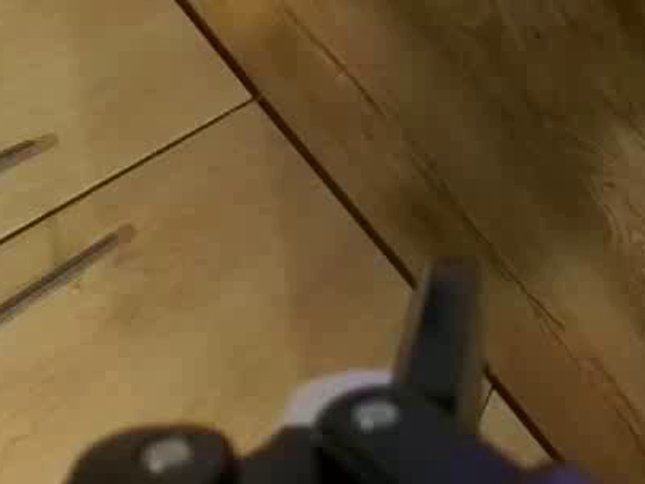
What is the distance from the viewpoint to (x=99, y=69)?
112.7 cm

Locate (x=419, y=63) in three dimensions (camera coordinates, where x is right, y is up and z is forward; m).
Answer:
(0.106, 0.196, 1.286)

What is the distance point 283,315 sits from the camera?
1.125 m

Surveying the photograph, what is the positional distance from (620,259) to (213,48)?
50.6cm

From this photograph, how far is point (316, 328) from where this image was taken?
1156mm

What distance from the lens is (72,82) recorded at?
1.076 metres

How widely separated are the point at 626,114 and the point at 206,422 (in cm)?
56.4

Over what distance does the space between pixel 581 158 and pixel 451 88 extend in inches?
6.44

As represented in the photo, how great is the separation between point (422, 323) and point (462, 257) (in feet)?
3.982

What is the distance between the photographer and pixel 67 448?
0.824 metres

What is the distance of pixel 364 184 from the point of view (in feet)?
4.447

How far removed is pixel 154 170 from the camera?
109.9cm

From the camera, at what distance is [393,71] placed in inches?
51.14

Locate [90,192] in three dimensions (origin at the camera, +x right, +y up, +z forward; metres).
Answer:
(-0.180, 0.041, 1.006)

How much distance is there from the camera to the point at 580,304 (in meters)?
1.313

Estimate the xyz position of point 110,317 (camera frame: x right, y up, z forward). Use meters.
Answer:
(-0.152, -0.055, 0.935)
